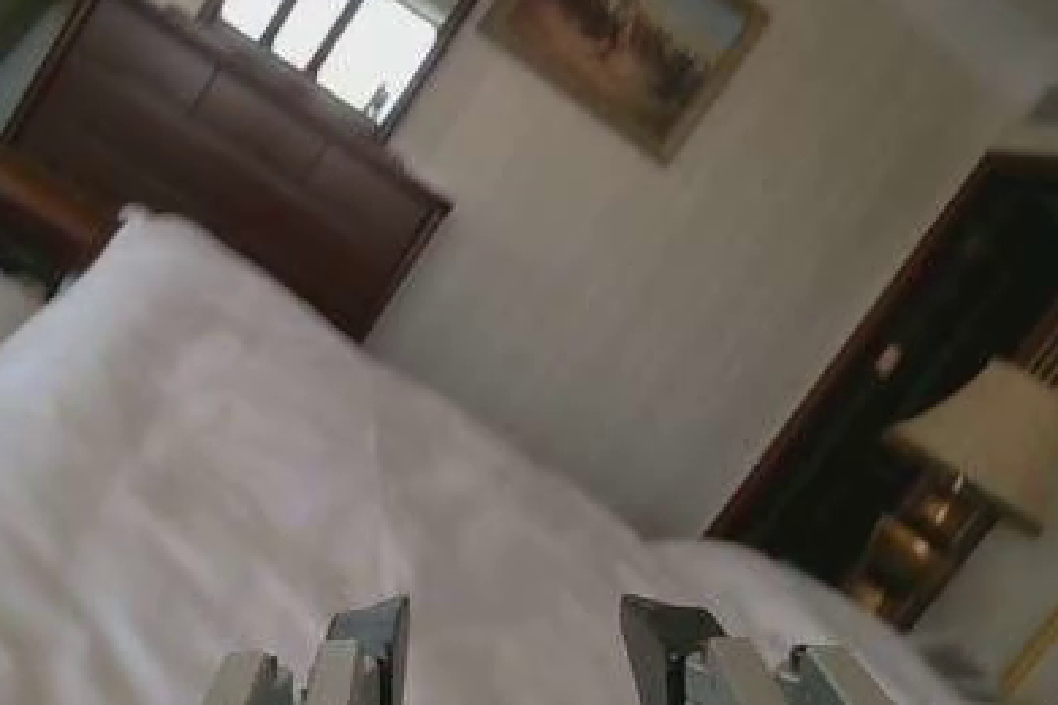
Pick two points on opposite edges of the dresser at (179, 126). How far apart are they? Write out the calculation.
Physical size ≈ 111.5 cm
Opposite edges: (50, 54), (415, 257)
Size in the image = √((415 - 50)² + (257 - 54)²) = 418 px
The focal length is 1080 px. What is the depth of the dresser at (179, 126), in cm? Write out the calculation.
Distance from the camera = focal length × physical size / size in the image = 1080 × 111.5 / 418 = 288.1 cm
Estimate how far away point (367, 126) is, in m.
3.394
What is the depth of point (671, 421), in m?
3.839
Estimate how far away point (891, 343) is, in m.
3.738
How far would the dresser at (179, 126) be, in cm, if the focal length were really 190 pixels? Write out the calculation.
Distance from the camera = focal length × physical size / size in the image = 190 × 111.5 / 418 = 50.7 cm
